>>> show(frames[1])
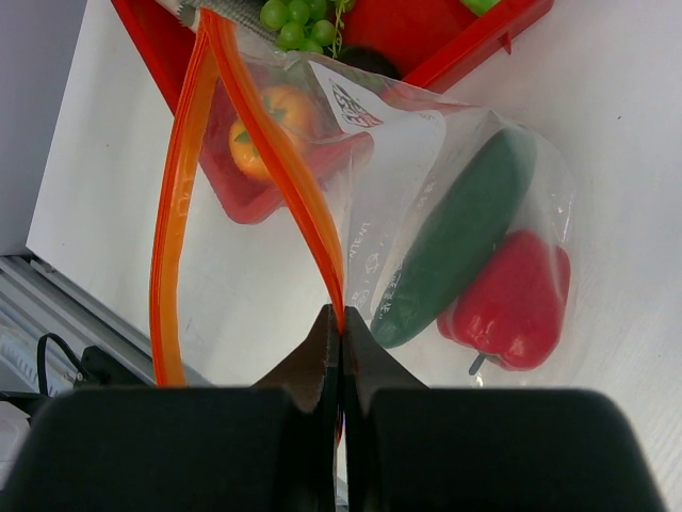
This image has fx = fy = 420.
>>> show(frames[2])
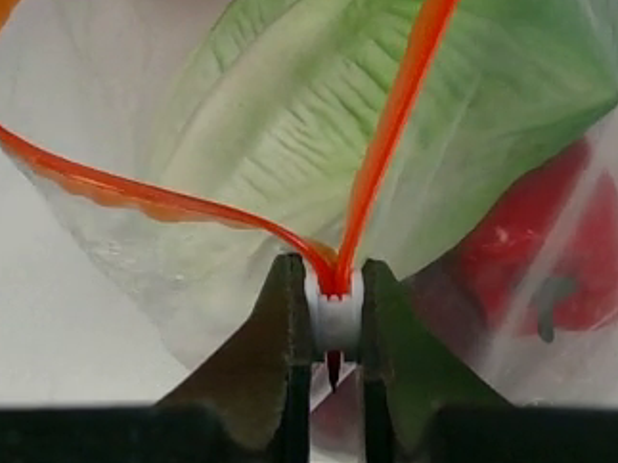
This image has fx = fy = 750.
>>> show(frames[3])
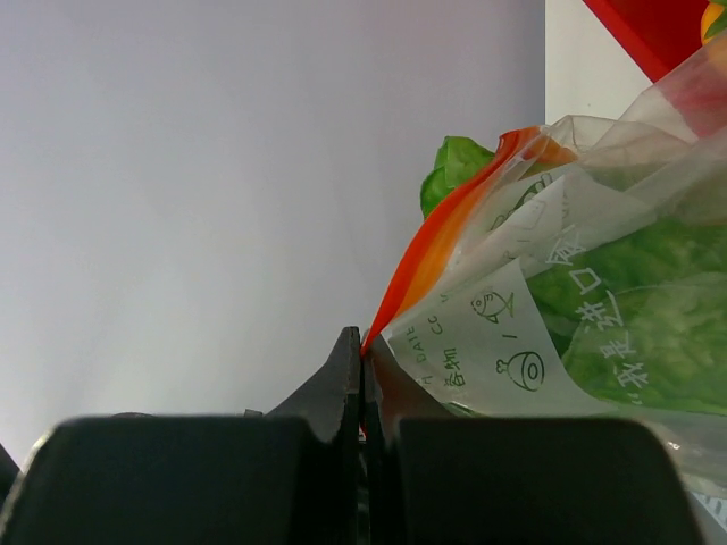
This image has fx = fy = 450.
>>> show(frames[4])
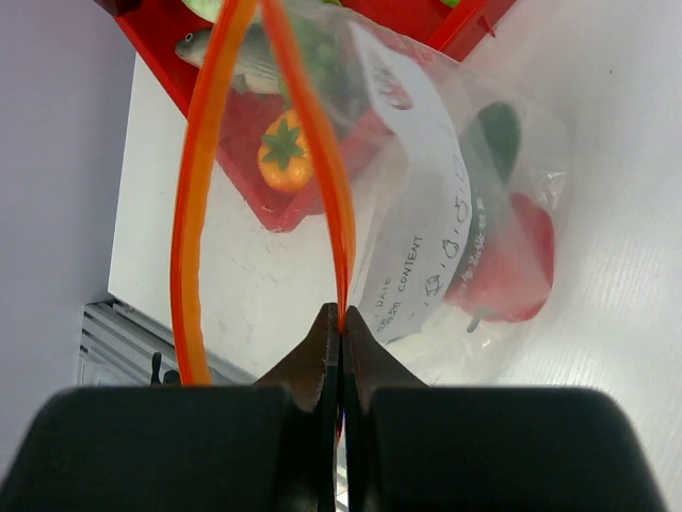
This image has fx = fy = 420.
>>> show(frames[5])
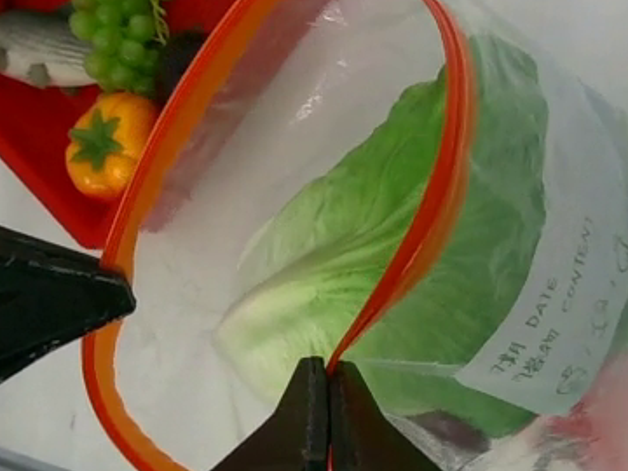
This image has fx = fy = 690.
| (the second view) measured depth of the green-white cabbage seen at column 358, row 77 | 0.200 m |
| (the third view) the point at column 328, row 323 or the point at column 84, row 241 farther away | the point at column 328, row 323 |
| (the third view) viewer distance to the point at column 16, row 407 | 0.690 m |
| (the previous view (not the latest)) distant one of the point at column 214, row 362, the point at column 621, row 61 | the point at column 214, row 362 |
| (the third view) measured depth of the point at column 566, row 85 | 0.491 m |
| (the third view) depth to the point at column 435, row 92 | 0.567 m |
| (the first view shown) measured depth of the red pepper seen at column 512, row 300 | 0.266 m |
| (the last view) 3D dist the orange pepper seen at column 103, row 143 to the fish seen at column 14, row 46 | 0.145 m |
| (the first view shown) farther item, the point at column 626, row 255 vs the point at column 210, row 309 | the point at column 210, row 309 |
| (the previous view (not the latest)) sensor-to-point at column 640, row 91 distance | 0.290 m |
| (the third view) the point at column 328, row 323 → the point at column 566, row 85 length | 0.454 m |
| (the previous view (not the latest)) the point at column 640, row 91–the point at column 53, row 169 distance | 0.655 m |
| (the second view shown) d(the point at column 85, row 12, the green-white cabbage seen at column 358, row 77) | 0.270 m |
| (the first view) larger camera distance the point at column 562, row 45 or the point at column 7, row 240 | the point at column 7, row 240 |
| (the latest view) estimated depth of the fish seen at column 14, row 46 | 0.551 m |
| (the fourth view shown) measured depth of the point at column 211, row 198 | 0.502 m |
